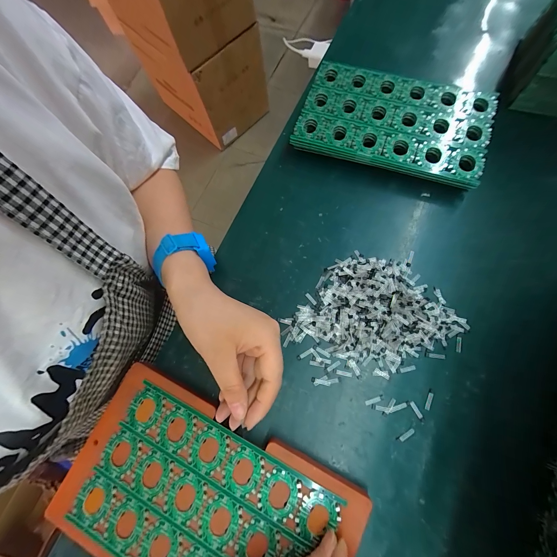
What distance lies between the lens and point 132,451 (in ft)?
0.74

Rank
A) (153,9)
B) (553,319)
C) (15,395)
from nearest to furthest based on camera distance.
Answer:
(15,395), (553,319), (153,9)

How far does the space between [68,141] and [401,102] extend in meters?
0.32

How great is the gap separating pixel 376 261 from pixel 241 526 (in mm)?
261

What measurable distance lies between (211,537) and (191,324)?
0.17 meters

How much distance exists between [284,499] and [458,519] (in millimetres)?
142

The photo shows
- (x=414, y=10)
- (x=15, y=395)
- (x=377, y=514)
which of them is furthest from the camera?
(x=414, y=10)

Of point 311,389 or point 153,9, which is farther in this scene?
point 153,9

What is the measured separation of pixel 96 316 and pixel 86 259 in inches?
1.78

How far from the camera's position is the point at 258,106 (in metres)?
1.11

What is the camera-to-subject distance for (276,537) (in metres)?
0.20

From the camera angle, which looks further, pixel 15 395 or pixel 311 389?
pixel 311 389

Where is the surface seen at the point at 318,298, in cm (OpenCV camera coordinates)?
(4.2, 2.1, 26.4)

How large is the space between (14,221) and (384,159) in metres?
0.32

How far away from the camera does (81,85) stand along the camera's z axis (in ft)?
0.59

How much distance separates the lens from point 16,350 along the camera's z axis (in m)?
0.17

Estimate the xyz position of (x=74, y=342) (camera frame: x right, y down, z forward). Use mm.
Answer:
(-152, 47, 190)

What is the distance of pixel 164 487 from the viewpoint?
0.22 m

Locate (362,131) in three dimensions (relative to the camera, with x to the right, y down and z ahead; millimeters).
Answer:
(94, -164, 286)

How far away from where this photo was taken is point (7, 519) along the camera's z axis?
2.527ft

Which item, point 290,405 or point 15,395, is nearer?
point 15,395

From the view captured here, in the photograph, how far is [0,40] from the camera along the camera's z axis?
0.13 m

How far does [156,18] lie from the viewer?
70.9cm
